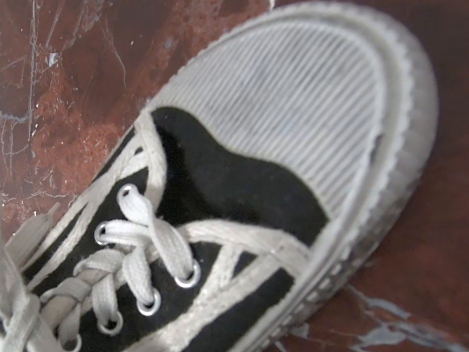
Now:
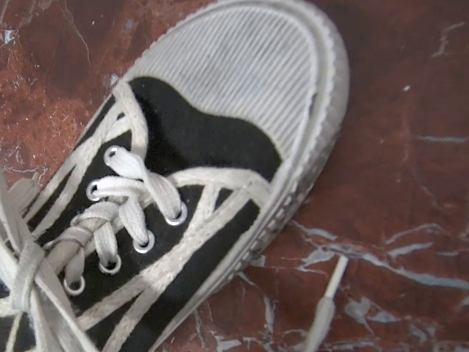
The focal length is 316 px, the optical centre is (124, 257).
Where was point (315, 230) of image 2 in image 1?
[378, 301]
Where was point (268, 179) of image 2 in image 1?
[308, 243]
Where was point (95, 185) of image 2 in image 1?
[104, 228]
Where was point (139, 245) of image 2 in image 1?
[143, 305]
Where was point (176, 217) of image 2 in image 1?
[187, 278]
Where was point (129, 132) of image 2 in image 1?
[146, 169]
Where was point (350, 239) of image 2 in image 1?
[431, 321]
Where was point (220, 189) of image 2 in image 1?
[241, 252]
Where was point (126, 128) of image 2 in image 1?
[144, 165]
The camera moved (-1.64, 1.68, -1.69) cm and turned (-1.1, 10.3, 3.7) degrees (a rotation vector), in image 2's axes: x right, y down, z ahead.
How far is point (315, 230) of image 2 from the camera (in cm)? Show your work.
Same point in image 1: (378, 301)
Lens distortion: small
With the camera's turn undone = (378, 301) rotated by (1.1, -10.3, -3.7) degrees = (297, 277)
Parallax in y = 277 - 230 = 47 px
Pixels from centre = 277 - 257 = 20 px
Depth = (focal length * move down - pixels from centre * move ahead) / parallax = (316 * 1.68 - 20 * (-1.69)) / 47 = (530.88 - (-33.8)) / 47 = 564.68 / 47 = 12.0 cm
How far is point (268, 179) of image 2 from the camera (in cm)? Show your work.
Same point in image 1: (308, 243)
Lens distortion: small
With the camera's turn undone = (308, 243) rotated by (1.1, -10.3, -3.7) degrees = (237, 229)
Parallax in y = 229 - 179 = 50 px
Pixels from centre = 229 - 257 = -28 px
Depth = (focal length * move down - pixels from centre * move ahead) / parallax = (316 * 1.68 - (-28) * (-1.69)) / 50 = (530.88 - 47.32) / 50 = 483.56 / 50 = 9.7 cm
